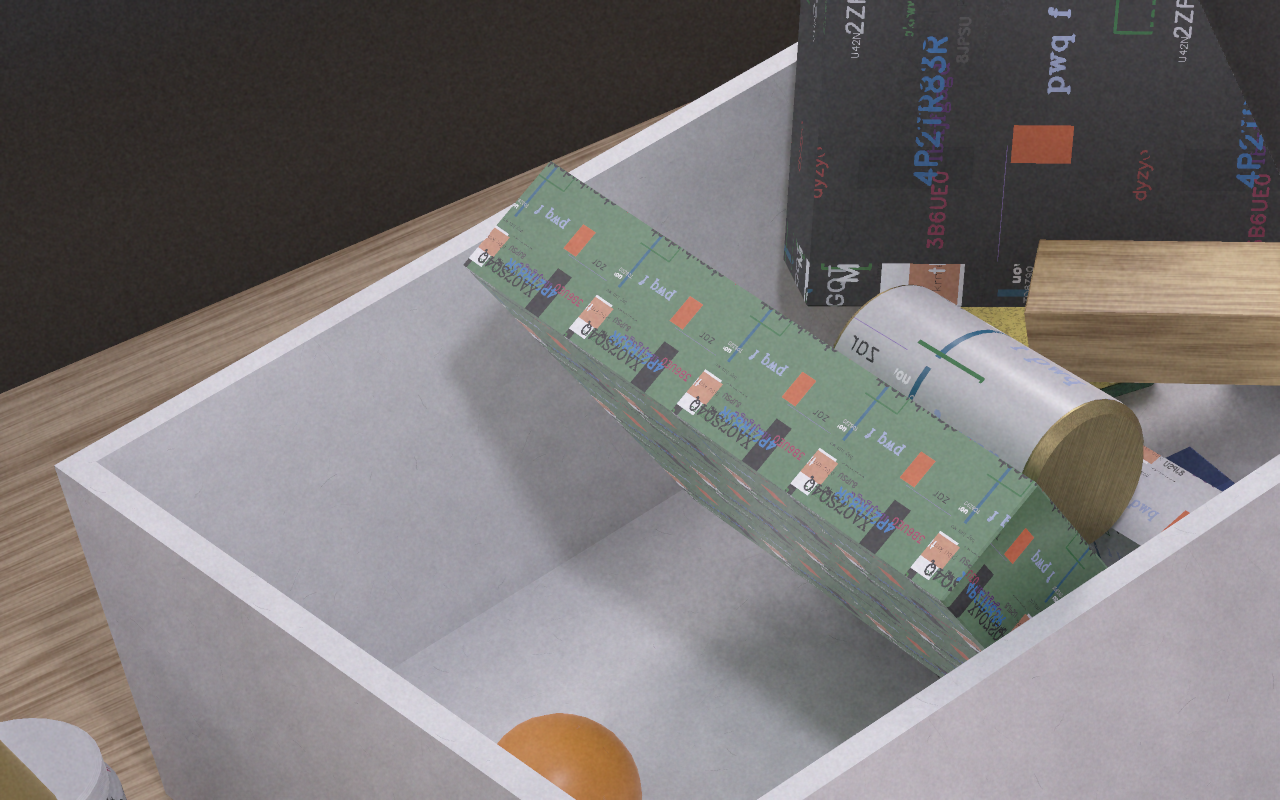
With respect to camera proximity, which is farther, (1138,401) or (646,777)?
(1138,401)

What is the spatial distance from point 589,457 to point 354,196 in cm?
31.8

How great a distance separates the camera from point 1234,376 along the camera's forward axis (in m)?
1.725

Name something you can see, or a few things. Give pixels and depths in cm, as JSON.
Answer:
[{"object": "box", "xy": [783, 430], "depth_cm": 154.7}]

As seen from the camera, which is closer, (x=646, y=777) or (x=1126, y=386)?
(x=646, y=777)

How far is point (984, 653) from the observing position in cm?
148.8

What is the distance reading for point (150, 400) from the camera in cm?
206.0

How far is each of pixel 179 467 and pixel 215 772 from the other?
12.3cm

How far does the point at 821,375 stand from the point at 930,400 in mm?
126

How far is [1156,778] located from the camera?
1551 millimetres

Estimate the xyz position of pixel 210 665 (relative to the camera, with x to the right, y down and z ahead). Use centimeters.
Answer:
(-16.6, 10.3, 167.2)

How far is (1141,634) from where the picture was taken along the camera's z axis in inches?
59.78

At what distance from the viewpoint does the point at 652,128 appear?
6.009ft

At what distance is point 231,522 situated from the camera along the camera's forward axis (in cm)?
175.6

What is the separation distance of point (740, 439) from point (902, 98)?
25.8 centimetres

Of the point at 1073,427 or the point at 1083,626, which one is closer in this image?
the point at 1083,626

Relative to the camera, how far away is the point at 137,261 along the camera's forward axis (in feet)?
6.866

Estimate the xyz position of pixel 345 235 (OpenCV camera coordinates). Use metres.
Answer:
(-0.146, -0.081, 2.137)
